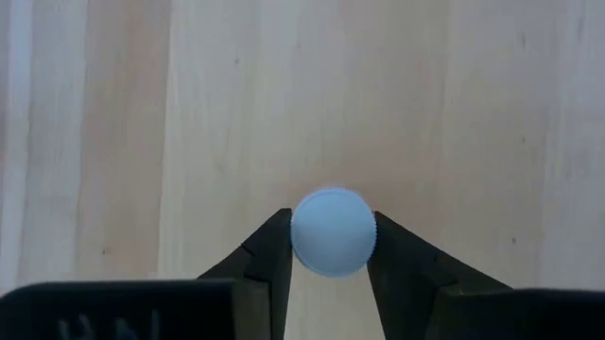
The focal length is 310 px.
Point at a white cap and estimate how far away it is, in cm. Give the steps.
Position in the image: (333, 226)
Edge pixels: (333, 187), (333, 276)
Apparent span = 276 − 187 = 89 px
Actual span ≈ 2.6 cm
Distance = focal length × actual span / apparent span = 310 × 2.6 / 89 = 9.1 cm
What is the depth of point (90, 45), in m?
0.161
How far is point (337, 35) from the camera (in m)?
0.148
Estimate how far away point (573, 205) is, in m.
0.139
